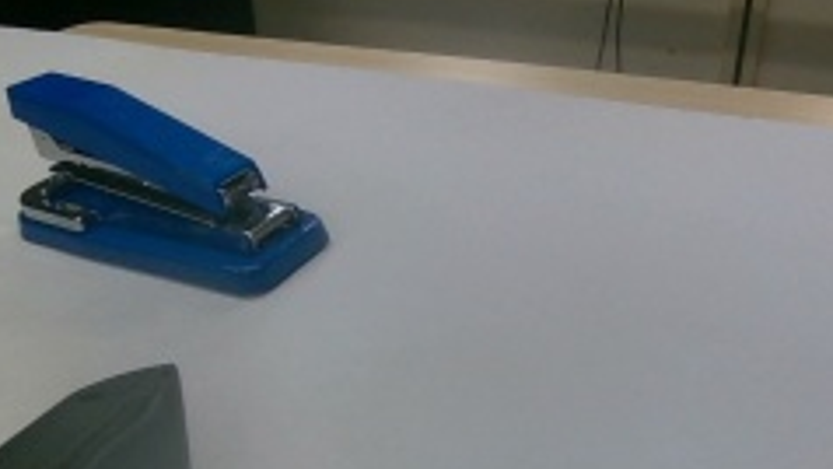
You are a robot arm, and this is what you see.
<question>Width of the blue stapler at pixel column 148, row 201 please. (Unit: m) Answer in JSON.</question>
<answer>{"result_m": 0.055}</answer>
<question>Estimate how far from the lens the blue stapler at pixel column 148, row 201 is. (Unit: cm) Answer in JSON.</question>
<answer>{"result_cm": 29.0}</answer>
